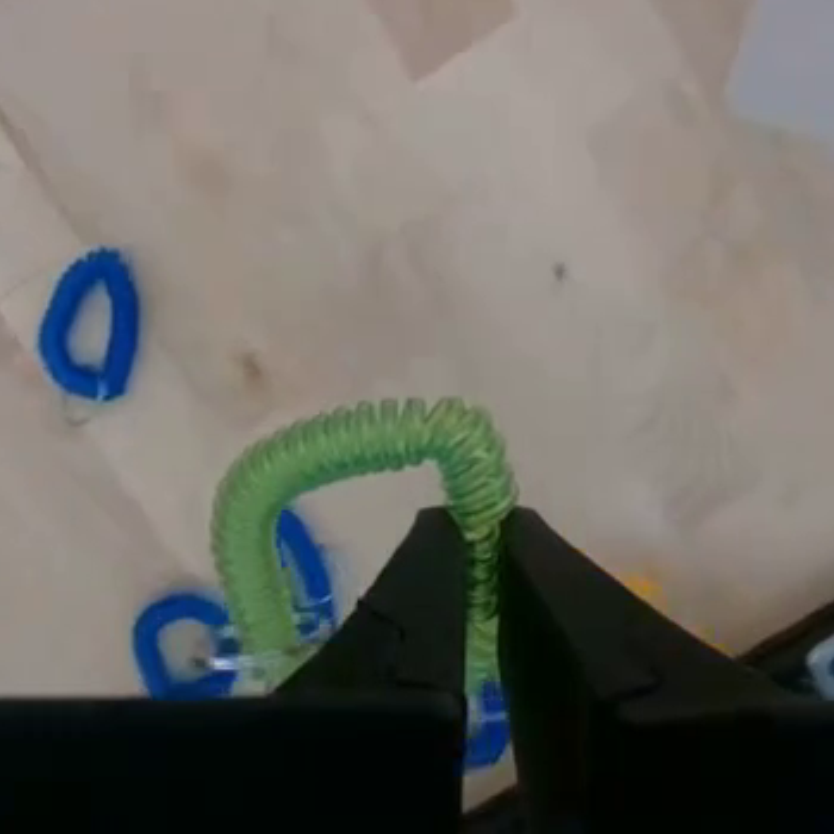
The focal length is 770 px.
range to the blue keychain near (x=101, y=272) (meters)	0.30
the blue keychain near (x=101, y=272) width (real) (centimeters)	4
